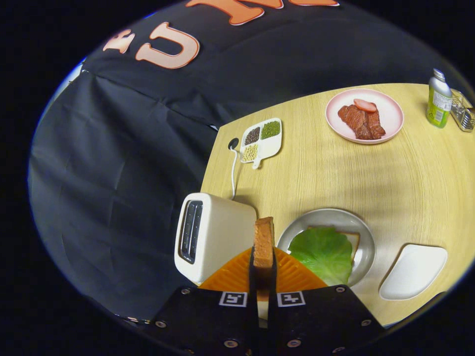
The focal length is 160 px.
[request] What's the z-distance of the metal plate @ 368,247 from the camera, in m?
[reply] 0.187 meters
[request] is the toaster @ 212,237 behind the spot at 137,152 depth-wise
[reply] no
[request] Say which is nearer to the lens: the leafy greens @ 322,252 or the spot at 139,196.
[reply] the leafy greens @ 322,252
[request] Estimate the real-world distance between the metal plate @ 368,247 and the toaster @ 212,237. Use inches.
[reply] 11.2 inches
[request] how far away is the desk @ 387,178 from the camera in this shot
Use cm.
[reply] 21.3 centimeters
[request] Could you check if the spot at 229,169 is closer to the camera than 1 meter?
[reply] yes
